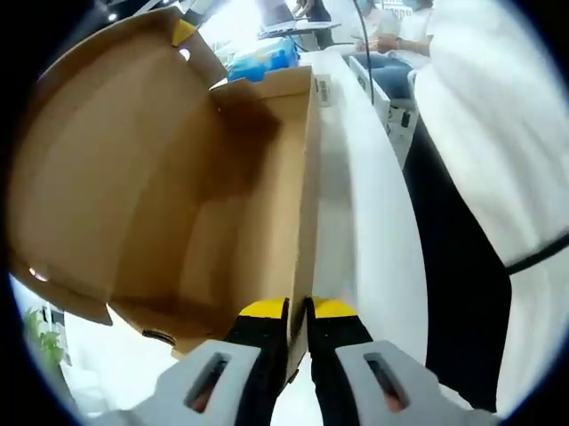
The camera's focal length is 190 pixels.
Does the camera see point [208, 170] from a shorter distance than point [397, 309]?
no

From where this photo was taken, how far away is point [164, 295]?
Point [164, 295] sits about 6.1 in away.

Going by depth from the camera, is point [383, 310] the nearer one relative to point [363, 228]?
yes

